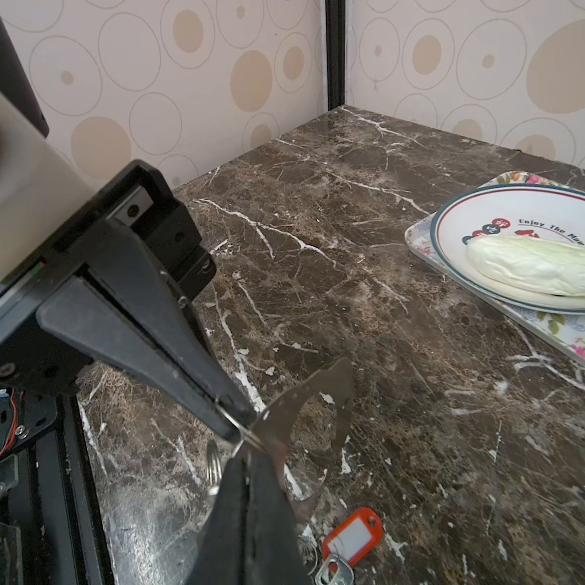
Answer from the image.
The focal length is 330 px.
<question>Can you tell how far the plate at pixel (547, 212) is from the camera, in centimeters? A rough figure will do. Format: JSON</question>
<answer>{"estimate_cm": 39}</answer>
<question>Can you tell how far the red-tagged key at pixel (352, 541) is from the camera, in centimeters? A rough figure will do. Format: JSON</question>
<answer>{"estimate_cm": 23}</answer>
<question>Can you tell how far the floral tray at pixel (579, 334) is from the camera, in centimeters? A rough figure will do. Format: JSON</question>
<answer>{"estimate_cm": 30}</answer>
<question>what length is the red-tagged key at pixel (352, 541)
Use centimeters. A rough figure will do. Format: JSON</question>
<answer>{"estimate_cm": 4}</answer>
